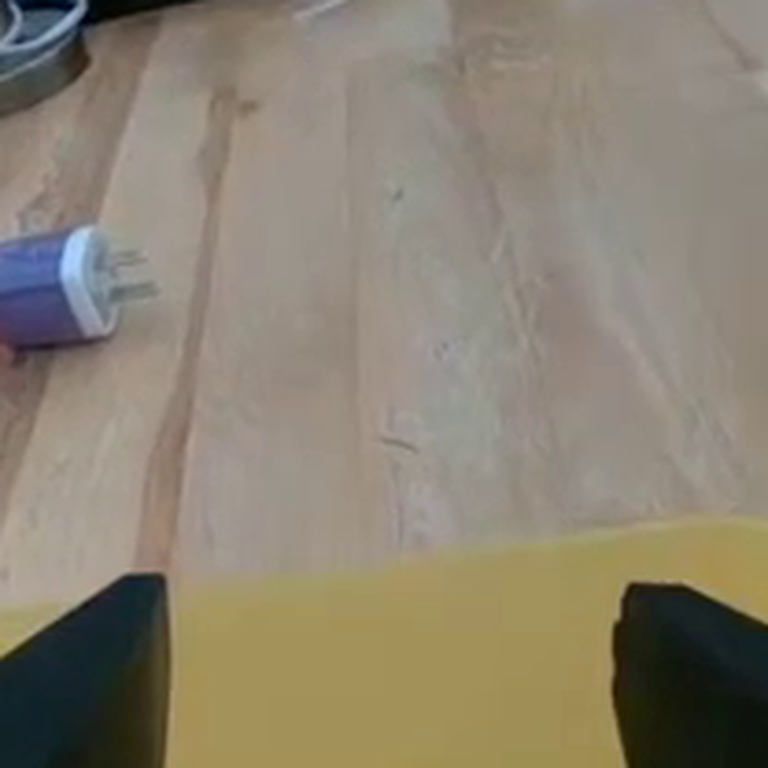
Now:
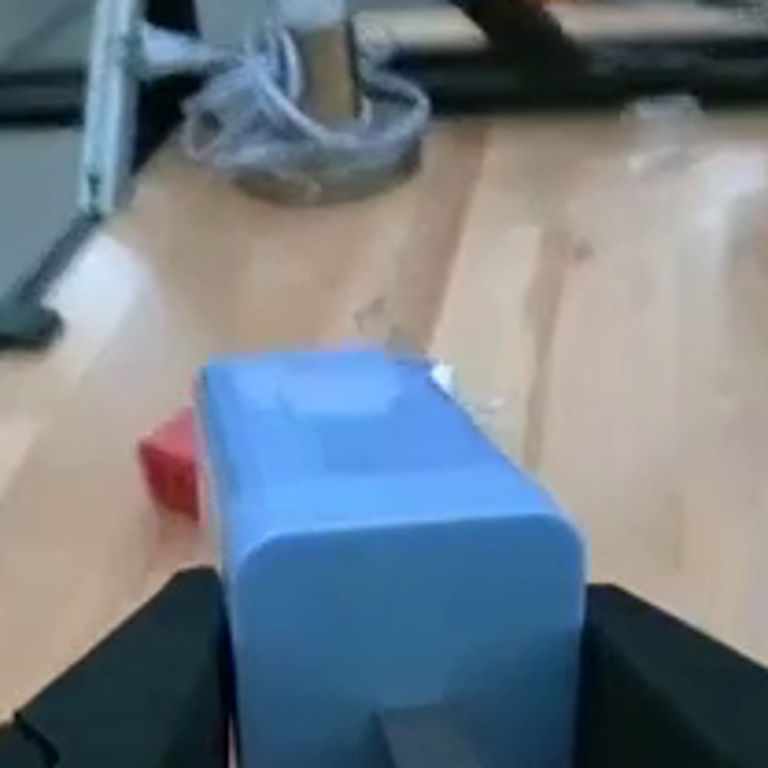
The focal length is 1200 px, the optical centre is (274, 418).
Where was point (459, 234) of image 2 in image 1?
[127, 117]
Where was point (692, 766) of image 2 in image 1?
on the gripper
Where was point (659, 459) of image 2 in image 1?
[331, 279]
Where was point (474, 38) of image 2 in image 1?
out of view
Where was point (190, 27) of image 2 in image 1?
out of view
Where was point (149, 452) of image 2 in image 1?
out of view
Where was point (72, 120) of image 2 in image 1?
out of view
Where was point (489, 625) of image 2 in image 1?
moved
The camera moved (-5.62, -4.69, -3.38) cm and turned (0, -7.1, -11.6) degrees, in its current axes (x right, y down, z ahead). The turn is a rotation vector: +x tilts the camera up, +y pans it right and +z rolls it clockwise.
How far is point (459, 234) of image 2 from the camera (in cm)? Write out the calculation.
Same point in image 1: (127, 117)
Lens distortion: small
Corrected for the turn = (127, 117) rotated by (0, 7.1, 11.6) degrees = (339, 110)
Parallax in y = 110 − 234 = -124 px
Pixels from centre = 110 − 418 = -308 px
Depth = (focal length × move down − pixels from centre × move ahead) ÷ parallax = (1200 × (-4.69) − (-308) × (-3.38)) ÷ (-124) = (-5628 − 1041.04) ÷ (-124) = -6669.04 ÷ (-124) = 53.8 cm
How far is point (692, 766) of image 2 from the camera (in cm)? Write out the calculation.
Same point in image 1: it moves with the camera, so can't triangulate
Depth by eye ≈ 7.5 cm
